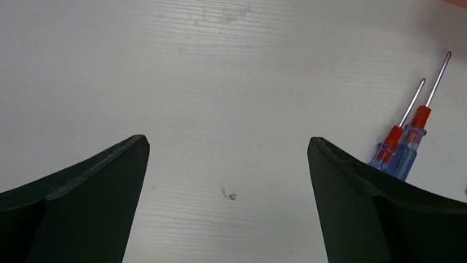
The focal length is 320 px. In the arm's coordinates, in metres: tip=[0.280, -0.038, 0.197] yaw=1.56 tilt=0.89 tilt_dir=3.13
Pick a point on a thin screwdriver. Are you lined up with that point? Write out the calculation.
Thin screwdriver: pixel (387, 146)
Spot straight below the gripper: (232, 123)
Offset right in the image ≈ 0.155 m
Offset up in the image ≈ -0.021 m
Image right, in the arm's axes = (cos(yaw), sin(yaw)) = (cos(1.56), sin(1.56)) = (0.011, 1.000)
Image up, in the arm's axes = (-sin(yaw), cos(yaw)) = (-1.000, 0.011)
Move = offset right × image right + offset up × image up = 0.155 × (0.011, 1.000) + (-0.021) × (-1.000, 0.011) = (0.023, 0.155) m
Goal = tip + move = (0.280, -0.038) + (0.023, 0.155) = (0.303, 0.117) m
Length of the move = √(0.023² + 0.155²) = 0.157 m
Lined up (within 0.02 m)? 0.157 ≥ 0.02, so no
